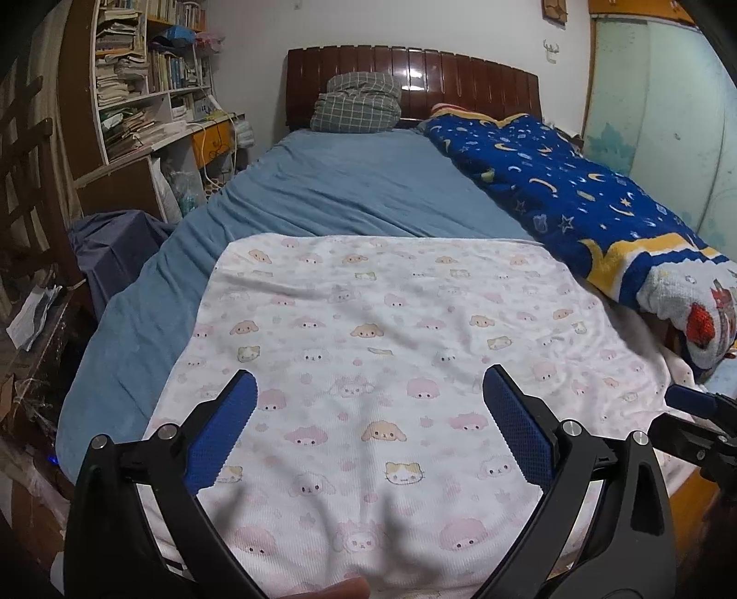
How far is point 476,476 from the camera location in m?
0.176

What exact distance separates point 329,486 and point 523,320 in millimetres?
324

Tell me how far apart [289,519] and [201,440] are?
0.482 feet

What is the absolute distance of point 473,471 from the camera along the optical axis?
0.593 feet

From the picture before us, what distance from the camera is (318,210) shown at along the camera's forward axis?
599 millimetres

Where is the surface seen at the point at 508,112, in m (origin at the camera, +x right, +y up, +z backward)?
(1.006, 1.307, -1.537)

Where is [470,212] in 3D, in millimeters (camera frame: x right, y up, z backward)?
(246, 198, -632)

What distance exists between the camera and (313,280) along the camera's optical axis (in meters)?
0.404

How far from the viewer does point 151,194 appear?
2.640 ft

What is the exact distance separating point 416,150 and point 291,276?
0.953 m

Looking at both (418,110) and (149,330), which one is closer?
(149,330)

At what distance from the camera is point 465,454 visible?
19.8 cm

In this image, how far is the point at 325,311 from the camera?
356 millimetres

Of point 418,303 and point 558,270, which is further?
point 558,270

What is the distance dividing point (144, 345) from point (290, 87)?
189.2 cm

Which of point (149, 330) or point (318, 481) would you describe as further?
point (149, 330)

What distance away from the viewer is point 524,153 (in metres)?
0.802

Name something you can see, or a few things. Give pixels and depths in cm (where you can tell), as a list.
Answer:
- crowded bookshelf (138, 92)
- bed (350, 194): 67.2 cm
- papers (32, 314)
